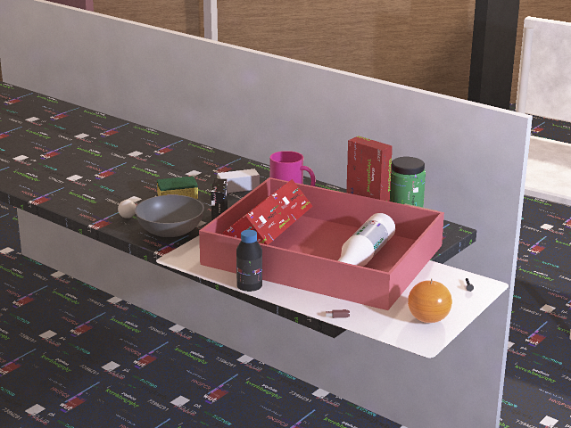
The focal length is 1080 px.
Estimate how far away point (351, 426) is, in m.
2.857
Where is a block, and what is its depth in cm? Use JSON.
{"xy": [240, 180], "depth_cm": 245.8}
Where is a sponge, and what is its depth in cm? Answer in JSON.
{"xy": [177, 186], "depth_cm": 240.4}
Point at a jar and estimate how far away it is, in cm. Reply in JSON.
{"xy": [408, 181], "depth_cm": 227.2}
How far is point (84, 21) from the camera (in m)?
3.138
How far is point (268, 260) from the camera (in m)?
2.059
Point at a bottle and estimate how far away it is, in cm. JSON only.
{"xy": [249, 262], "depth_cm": 201.6}
